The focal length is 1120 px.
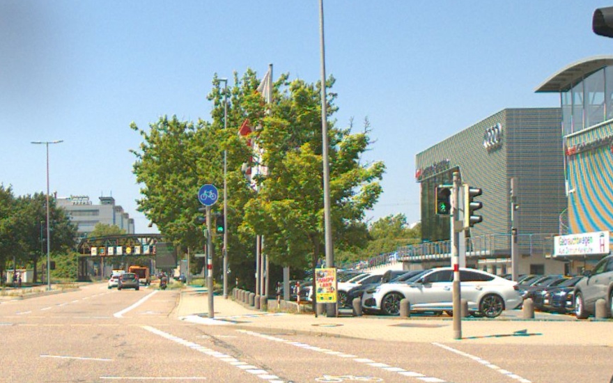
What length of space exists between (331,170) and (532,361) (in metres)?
18.0

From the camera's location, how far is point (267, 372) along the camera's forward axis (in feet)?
49.9

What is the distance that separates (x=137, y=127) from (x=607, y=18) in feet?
200

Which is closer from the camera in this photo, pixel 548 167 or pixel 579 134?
pixel 579 134

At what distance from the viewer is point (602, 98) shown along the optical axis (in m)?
59.6

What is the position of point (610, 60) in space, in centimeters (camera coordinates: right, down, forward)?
(1530, -629, 5894)

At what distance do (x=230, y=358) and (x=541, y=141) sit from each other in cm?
6279

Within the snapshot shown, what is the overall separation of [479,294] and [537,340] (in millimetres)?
10253

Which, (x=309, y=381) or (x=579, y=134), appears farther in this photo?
(x=579, y=134)

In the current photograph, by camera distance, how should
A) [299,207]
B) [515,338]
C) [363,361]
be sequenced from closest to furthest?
[363,361] → [515,338] → [299,207]

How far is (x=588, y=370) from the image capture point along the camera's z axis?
52.1 feet

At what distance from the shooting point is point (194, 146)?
66113 mm

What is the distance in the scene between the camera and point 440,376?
49.0ft

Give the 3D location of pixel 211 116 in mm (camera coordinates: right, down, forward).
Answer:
(-5663, -4225, 66997)

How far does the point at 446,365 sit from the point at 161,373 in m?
4.22

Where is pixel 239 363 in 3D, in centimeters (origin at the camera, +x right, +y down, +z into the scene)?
(-99, 244, 1667)

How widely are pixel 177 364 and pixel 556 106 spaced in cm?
6450

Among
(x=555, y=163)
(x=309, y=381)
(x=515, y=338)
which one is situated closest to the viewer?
(x=309, y=381)

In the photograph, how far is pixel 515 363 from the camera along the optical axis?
17.0m

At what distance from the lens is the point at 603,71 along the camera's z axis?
59.7 metres

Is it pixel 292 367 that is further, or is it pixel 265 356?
pixel 265 356

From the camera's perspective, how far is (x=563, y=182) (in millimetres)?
77675

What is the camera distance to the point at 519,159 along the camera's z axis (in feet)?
254
